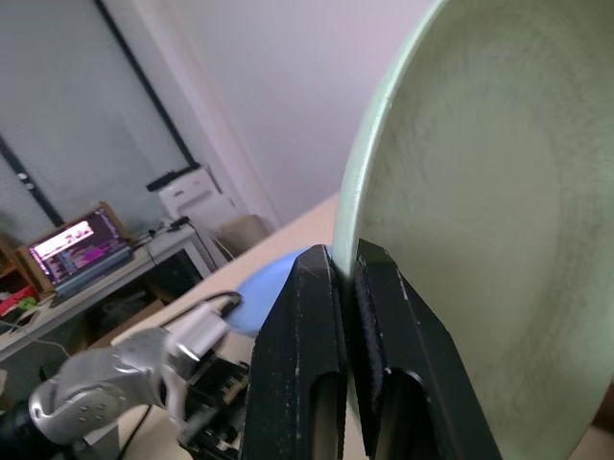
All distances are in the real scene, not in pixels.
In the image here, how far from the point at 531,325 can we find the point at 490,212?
0.206 feet

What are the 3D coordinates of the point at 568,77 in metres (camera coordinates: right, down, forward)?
(0.101, -0.058, 0.143)

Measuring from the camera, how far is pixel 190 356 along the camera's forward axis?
276 millimetres

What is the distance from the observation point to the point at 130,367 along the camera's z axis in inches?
12.25

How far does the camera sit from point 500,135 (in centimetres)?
13.3

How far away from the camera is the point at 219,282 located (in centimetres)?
72.6

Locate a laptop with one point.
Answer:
[77,247]

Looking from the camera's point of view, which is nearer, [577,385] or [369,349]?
[369,349]

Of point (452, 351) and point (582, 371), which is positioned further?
point (582, 371)

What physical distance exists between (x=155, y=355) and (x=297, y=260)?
28.2 centimetres

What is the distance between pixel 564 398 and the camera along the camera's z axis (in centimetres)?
15.3

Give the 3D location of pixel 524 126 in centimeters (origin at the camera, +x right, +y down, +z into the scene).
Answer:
(8.2, -3.8, 14.0)

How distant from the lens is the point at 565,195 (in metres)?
0.162

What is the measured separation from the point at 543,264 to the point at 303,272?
0.137 metres

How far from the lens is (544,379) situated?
15.7 centimetres

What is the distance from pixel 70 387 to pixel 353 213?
33.7 cm

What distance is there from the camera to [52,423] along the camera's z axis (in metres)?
0.303

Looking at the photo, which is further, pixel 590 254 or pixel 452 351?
pixel 590 254
